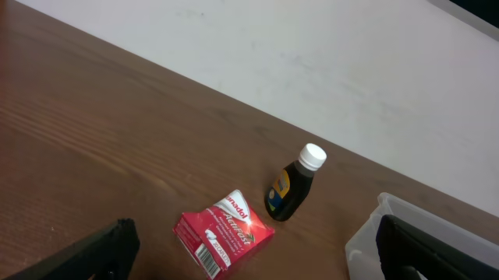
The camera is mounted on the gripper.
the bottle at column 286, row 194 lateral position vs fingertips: Right: 45 mm
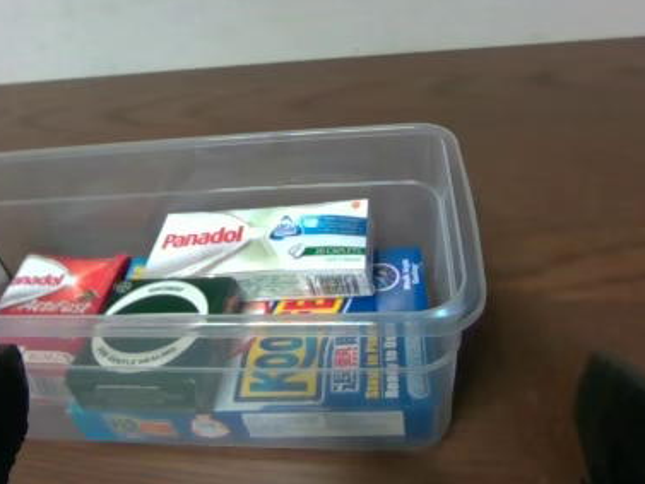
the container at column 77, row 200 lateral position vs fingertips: Left: 139 mm
